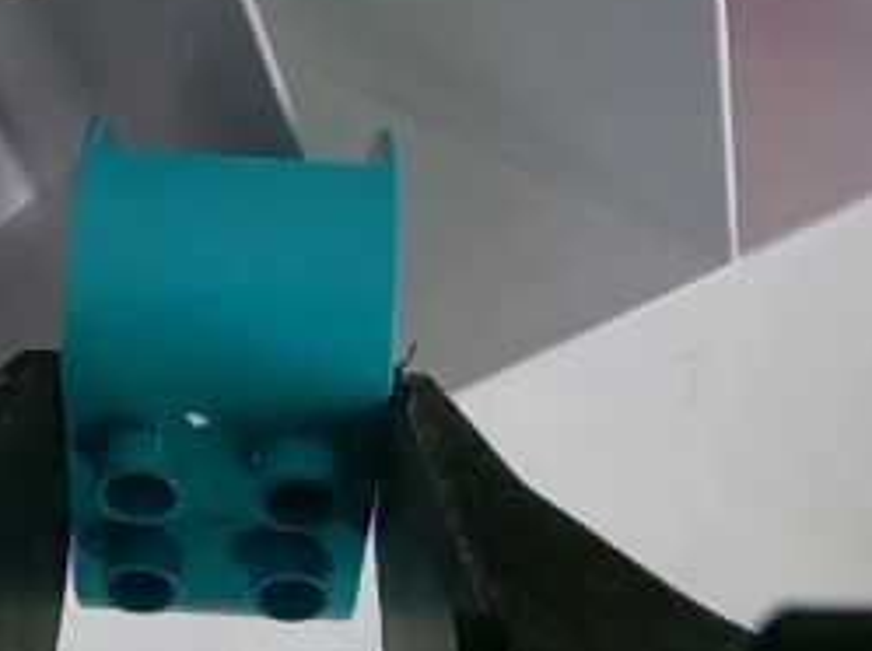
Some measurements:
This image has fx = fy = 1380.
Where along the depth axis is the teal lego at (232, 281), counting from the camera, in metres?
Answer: 0.132
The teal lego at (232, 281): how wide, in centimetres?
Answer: 3.1
